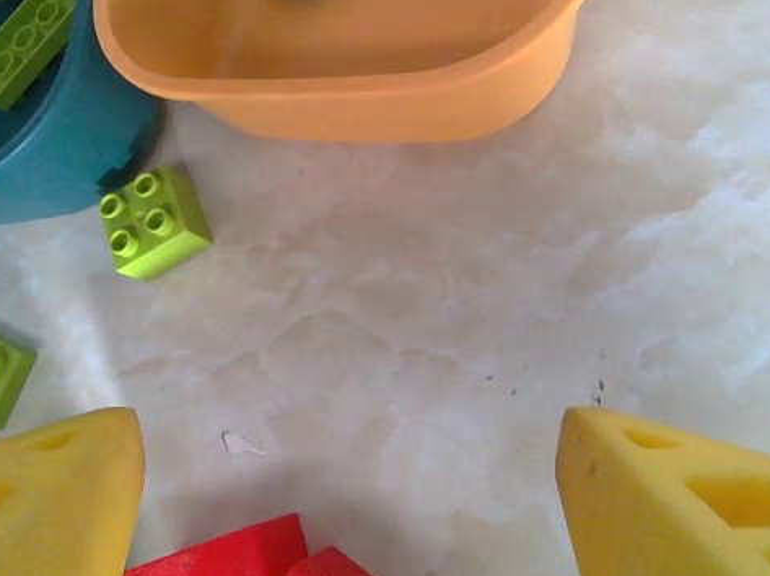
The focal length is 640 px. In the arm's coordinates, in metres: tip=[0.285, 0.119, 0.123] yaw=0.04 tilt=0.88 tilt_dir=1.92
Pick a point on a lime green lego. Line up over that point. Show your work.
Lime green lego: at (157, 225)
Going straight down, the gripper lands at: (479, 446)
Offset right in the image: about -0.106 m
Offset up in the image: about 0.075 m
Image right, in the arm's axes = (cos(yaw), sin(yaw)) = (cos(0.04), sin(0.04)) = (0.999, 0.040)
Image up, in the arm's axes = (-sin(yaw), cos(yaw)) = (-0.040, 0.999)
Move = offset right * image right + offset up * image up = -0.106 * (0.999, 0.040) + 0.075 * (-0.040, 0.999) = (-0.109, 0.071) m
Goal = tip + move = (0.285, 0.119) + (-0.109, 0.071) = (0.176, 0.190) m
Length of the move = sqrt((-0.109)^2 + 0.071^2) = 0.130 m
Already lined up (within 0.02 m)? 0.130 >= 0.02, so no
